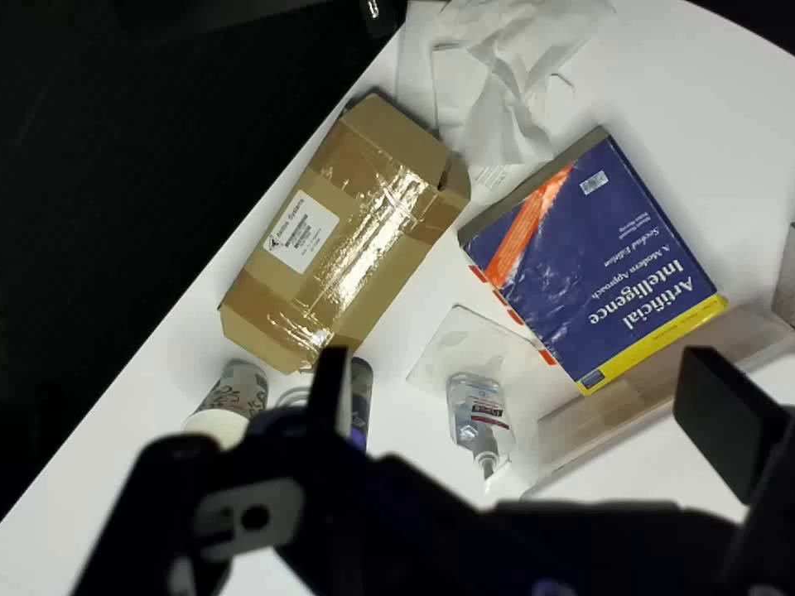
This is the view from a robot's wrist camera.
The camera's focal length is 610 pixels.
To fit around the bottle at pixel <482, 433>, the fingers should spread 69mm.
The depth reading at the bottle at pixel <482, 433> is 655mm.
